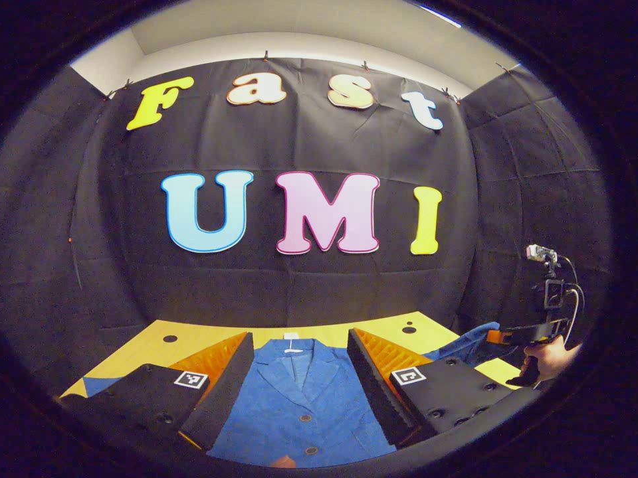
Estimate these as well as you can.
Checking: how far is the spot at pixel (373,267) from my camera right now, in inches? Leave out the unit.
29.8
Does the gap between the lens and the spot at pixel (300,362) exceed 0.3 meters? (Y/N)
Y
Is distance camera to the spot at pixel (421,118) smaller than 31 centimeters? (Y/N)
N
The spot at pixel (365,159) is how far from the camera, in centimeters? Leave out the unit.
71.4
